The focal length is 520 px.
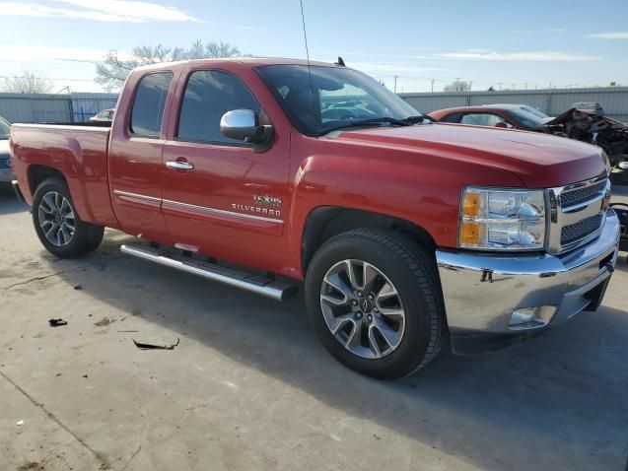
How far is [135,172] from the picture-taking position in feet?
13.8

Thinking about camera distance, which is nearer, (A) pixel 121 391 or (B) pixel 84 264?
(A) pixel 121 391

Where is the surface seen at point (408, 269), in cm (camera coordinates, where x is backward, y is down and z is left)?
(-277, 18, -50)

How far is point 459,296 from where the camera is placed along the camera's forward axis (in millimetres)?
2650

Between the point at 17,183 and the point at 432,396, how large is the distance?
5.06m

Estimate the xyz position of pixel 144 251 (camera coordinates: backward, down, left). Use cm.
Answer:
(-447, 14, 145)

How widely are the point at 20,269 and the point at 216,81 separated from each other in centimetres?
294

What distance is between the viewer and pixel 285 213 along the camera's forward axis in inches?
130

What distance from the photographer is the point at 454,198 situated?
2.59 metres

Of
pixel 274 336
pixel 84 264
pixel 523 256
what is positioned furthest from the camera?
pixel 84 264

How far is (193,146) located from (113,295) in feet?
5.28

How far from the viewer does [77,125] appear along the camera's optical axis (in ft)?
17.3

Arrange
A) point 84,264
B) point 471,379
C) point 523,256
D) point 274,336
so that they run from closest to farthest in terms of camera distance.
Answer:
1. point 523,256
2. point 471,379
3. point 274,336
4. point 84,264

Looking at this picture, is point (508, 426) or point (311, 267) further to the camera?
point (311, 267)

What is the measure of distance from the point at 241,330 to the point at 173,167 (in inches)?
51.7

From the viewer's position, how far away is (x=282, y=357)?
3.40m

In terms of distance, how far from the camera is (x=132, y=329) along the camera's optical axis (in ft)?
12.5

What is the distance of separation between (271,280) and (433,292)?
131 cm

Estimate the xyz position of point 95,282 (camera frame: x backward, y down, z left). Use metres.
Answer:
(-4.79, 0.43, 2.01)

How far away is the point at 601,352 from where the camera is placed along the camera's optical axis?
136 inches

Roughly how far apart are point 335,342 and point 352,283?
0.41m

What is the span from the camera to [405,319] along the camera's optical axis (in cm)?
284
